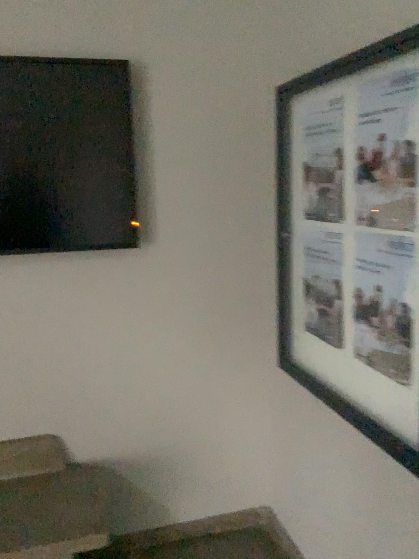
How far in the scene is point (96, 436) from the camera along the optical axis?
242 centimetres

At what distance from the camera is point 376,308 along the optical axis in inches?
64.5

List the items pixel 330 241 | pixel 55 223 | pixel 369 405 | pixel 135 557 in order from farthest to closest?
pixel 135 557 → pixel 55 223 → pixel 330 241 → pixel 369 405

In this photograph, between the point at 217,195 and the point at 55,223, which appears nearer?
the point at 55,223

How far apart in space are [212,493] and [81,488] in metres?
0.72

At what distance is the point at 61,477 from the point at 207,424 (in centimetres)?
68

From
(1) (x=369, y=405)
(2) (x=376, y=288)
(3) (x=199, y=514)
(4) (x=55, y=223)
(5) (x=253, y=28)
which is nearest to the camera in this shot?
(2) (x=376, y=288)

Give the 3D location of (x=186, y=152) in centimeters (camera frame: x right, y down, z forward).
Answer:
(-10, -54, 231)

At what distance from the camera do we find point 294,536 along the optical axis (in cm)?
240

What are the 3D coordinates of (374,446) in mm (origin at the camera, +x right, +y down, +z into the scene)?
(507, 515, 1690)

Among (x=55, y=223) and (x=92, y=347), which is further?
(x=92, y=347)

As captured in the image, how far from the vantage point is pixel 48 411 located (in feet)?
7.67

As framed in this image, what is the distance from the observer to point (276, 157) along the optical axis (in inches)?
91.9

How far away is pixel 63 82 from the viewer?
2.06 metres

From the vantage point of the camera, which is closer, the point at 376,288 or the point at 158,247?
the point at 376,288

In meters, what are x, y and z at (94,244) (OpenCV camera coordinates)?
(-0.46, -0.14, 2.18)

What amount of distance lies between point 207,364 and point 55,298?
74cm

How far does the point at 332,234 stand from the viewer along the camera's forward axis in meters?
1.87

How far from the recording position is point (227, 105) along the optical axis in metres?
2.32

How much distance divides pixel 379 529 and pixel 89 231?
1.47 m

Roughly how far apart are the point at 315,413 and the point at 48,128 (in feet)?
4.89

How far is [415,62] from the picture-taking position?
136 centimetres

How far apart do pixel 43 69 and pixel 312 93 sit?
1.00 m
